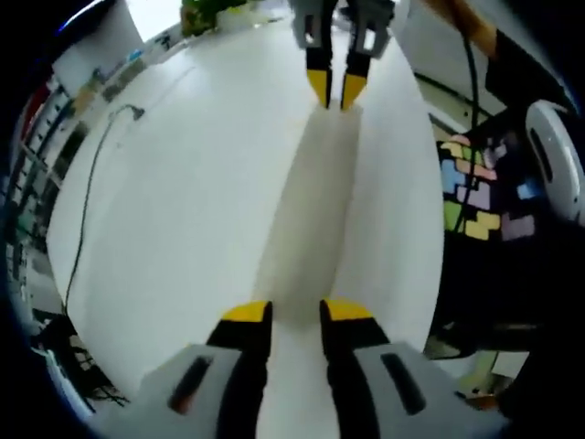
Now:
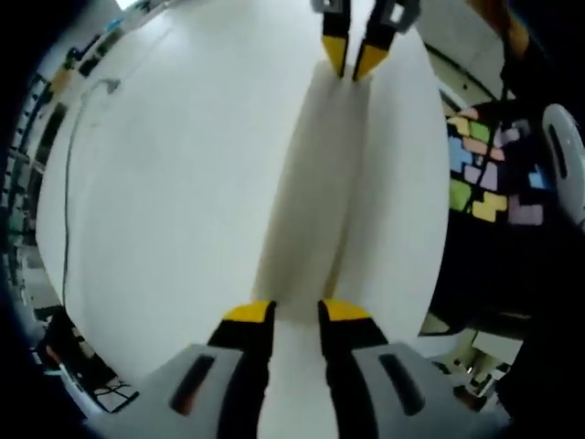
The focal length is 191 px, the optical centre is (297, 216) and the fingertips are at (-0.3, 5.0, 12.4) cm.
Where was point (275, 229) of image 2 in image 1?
[274, 239]
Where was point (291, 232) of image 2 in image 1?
[289, 241]
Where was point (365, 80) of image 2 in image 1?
[354, 113]
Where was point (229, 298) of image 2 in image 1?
[229, 302]
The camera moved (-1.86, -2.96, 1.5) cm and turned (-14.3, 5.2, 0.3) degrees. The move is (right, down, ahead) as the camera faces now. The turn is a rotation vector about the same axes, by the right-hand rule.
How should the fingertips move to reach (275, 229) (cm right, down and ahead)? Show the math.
Same point in image 1: (274, 239)
Lens distortion: small
Without the rotation = (274, 239) rotated by (14.3, -5.2, -0.3) degrees = (256, 191)
Disparity in y = 191 - 229 = -38 px
Pixels from centre = 191 - 216 = -25 px
Depth = (focal length * move down - pixels from centre * move ahead) / disparity = (191 * (-2.96) - (-25) * 1.5) / (-38) = (-565.36 - (-37.5)) / (-38) = -527.86 / (-38) = 13.9 cm
Right of the camera = (x - centre x) * depth / focal length = (275 - 297) * 13.9 / 191 = -1.6 cm
Down from the camera = (y - centre y) * depth / focal length = (229 - 216) * 13.9 / 191 = 0.9 cm
Offset = (right, down, depth) - fingertips = (-1.6, 0.9, 13.9) - (-0.3, 5.0, 12.4) = (-1.3, -4.1, 1.5) cm
Between the fingers? no
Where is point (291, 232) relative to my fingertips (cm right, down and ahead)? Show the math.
Same point in image 1: (289, 241)
Lens distortion: small
Without the rotation = (289, 241) rotated by (14.3, -5.2, -0.3) degrees = (271, 193)
Disparity in y = 193 - 232 = -39 px
Pixels from centre = 193 - 216 = -23 px
Depth = (focal length * move down - pixels from centre * move ahead) / disparity = (191 * (-2.96) - (-23) * 1.5) / (-39) = (-565.36 - (-34.5)) / (-39) = -530.86 / (-39) = 13.6 cm
Right of the camera = (x - centre x) * depth / focal length = (291 - 297) * 13.6 / 191 = -0.4 cm
Down from the camera = (y - centre y) * depth / focal length = (232 - 216) * 13.6 / 191 = 1.1 cm
Offset = (right, down, depth) - fingertips = (-0.4, 1.1, 13.6) - (-0.3, 5.0, 12.4) = (-0.1, -3.9, 1.2) cm
Between the fingers? no
